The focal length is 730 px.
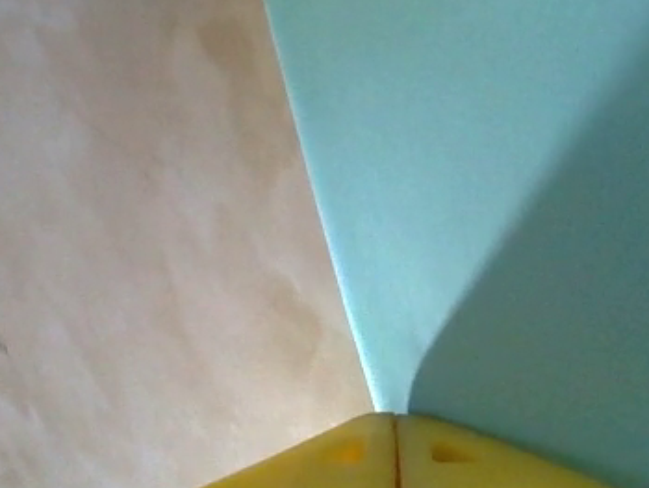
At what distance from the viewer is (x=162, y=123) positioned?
0.108 meters

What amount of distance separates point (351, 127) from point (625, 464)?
4.7 cm

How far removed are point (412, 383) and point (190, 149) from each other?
0.148 feet

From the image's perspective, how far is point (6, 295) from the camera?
166mm

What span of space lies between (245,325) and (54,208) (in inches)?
1.95

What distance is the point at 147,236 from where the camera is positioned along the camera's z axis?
0.121 metres

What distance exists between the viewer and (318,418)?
0.108m

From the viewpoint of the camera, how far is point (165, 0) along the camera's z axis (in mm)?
98

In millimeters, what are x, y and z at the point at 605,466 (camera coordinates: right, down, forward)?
(30, 24, 78)

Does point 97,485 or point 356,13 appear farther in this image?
point 97,485

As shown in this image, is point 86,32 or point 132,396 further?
point 132,396

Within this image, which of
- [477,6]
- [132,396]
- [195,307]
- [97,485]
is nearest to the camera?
[477,6]

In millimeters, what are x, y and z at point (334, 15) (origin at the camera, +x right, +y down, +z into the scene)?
(1, -26, 80)

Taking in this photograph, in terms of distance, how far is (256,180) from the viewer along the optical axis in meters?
0.099

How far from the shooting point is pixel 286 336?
106 mm

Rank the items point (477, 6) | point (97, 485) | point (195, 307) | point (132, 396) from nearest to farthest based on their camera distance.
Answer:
point (477, 6)
point (195, 307)
point (132, 396)
point (97, 485)

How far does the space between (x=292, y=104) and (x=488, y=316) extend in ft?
0.114

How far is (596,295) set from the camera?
72mm

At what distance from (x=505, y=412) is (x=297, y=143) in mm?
41

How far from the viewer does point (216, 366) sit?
121 mm

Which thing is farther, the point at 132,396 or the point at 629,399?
the point at 132,396

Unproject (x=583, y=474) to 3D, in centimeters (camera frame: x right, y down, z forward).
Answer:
(2.9, 2.5, 8.0)

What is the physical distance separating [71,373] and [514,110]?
0.390 feet
